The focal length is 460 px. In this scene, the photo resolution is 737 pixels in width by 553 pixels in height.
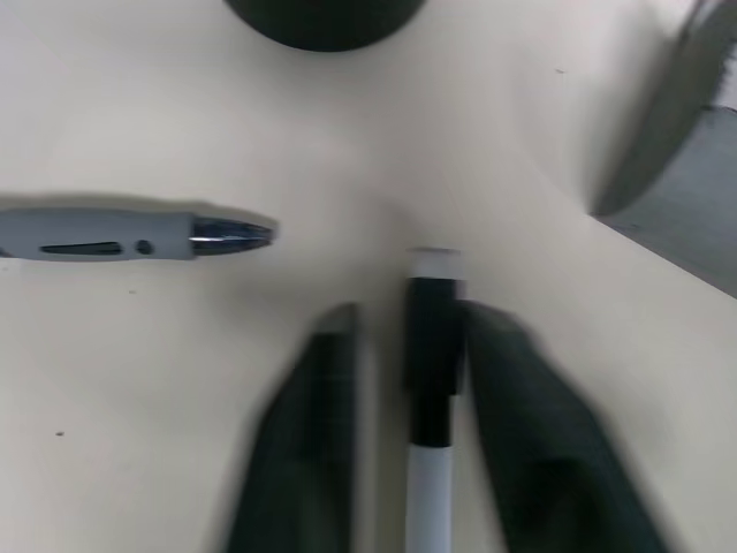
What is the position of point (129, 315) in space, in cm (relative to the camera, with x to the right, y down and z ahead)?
(-5.6, 0.9, 10.6)

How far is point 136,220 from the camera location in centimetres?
10.2

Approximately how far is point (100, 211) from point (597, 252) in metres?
0.120

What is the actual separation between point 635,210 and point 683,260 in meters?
0.020

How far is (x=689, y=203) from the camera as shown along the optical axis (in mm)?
98

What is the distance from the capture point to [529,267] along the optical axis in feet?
0.369

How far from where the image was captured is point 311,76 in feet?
0.391

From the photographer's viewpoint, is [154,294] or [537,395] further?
[154,294]

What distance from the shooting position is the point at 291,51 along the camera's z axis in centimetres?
12.0

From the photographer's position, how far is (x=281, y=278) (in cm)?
10.9

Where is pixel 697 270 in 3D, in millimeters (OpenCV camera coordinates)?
(81, -2, 110)

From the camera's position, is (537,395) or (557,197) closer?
(537,395)

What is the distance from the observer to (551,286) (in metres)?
0.112

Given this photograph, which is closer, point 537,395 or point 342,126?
point 537,395

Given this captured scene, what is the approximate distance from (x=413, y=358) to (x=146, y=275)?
6.6 centimetres

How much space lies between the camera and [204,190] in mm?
113

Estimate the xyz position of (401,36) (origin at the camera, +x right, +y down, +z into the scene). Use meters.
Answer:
(0.009, -0.066, 0.122)

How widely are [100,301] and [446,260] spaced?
81 mm

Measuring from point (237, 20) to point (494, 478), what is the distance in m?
0.126

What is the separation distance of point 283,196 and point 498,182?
54 millimetres

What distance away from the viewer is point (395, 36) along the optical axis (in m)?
0.122
